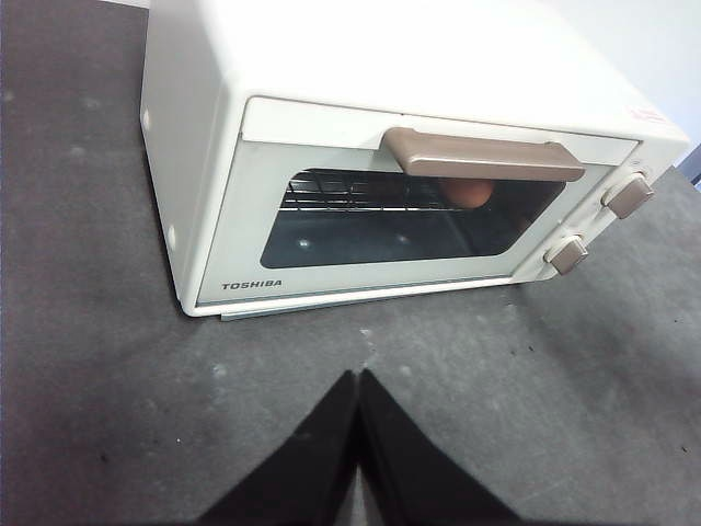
what is distance of the surface at (391, 453) to the camera
=> About 0.080 m
what is distance of the surface at (679, 262) to the camera
=> About 0.710 m
what is distance of the surface at (254, 397) to the camera
=> About 0.342 m
